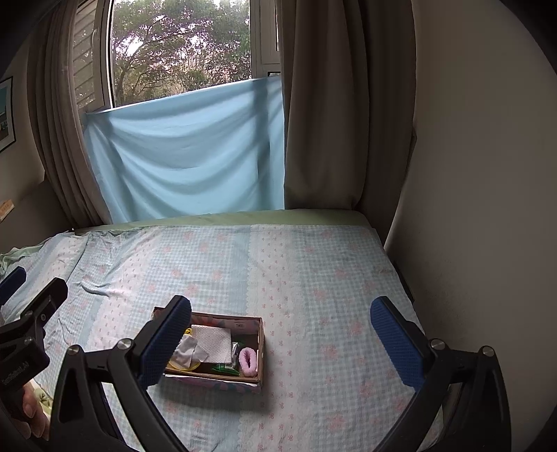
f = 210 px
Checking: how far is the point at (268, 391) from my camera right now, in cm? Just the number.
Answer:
43.9
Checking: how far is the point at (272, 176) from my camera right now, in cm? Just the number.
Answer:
115.6
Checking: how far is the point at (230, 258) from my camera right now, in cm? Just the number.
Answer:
79.7
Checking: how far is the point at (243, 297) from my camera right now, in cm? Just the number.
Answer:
66.8
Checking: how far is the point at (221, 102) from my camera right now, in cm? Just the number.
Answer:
87.1
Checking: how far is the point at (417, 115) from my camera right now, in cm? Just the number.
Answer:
64.9
